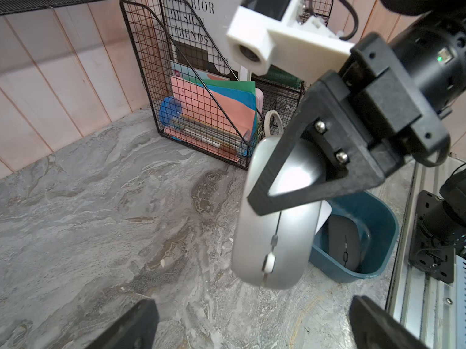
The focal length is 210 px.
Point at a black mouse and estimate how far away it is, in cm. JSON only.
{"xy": [343, 238], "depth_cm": 36.4}
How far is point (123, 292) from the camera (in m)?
0.305
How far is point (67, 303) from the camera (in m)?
0.290
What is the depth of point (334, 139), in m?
0.111
